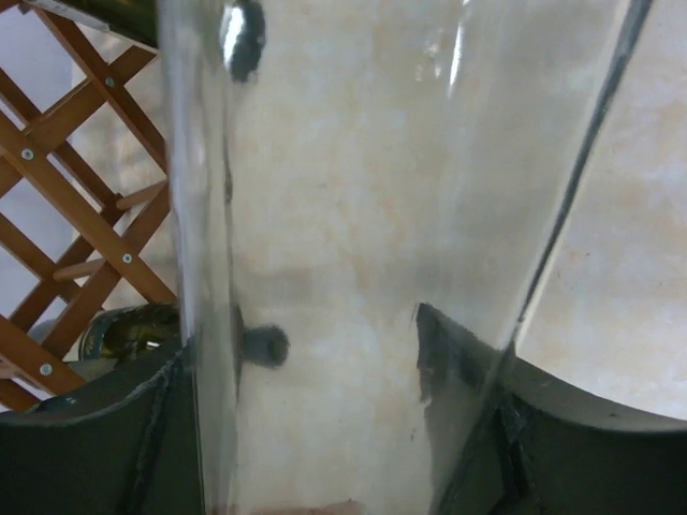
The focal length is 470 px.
The surface at (x=554, y=364) has a depth from the camera of 11 inches.
The distance from the camera to the surface at (x=164, y=483) is 3 inches.
Looking through the camera, the surface at (x=620, y=250) is about 10 inches away.
The distance between the lens and the surface at (x=622, y=79) is 10 inches.
Comparing the surface at (x=563, y=422) with the surface at (x=24, y=175), the nearer to the camera is the surface at (x=563, y=422).
